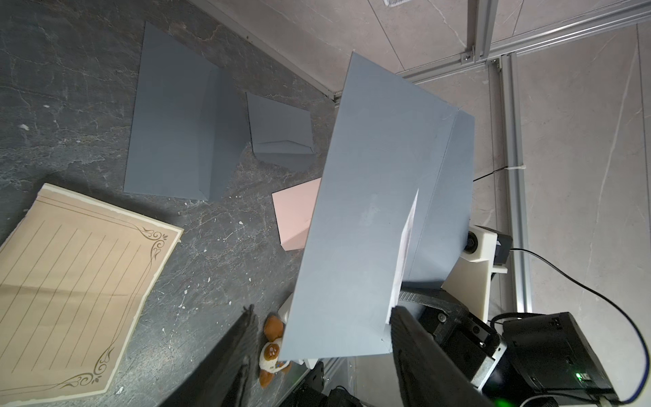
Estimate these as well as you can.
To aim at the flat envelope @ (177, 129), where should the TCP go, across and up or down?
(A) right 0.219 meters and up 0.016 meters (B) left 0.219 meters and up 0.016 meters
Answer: (B) left 0.219 meters and up 0.016 meters
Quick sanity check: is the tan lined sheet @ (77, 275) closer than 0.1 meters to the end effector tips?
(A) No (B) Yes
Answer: (A) No
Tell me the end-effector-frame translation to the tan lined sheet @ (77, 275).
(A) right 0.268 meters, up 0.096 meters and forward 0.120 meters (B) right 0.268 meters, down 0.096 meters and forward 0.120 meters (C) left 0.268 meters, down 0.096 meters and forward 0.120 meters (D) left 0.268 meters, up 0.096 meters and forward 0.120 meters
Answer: (C) left 0.268 meters, down 0.096 meters and forward 0.120 meters
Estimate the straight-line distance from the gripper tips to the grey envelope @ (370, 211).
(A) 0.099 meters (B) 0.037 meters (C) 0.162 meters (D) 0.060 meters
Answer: (A) 0.099 meters
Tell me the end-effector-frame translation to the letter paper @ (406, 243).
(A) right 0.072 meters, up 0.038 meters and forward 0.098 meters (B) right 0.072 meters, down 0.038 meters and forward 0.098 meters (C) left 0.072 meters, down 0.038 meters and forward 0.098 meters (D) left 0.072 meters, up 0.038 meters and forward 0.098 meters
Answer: (B) right 0.072 meters, down 0.038 meters and forward 0.098 meters
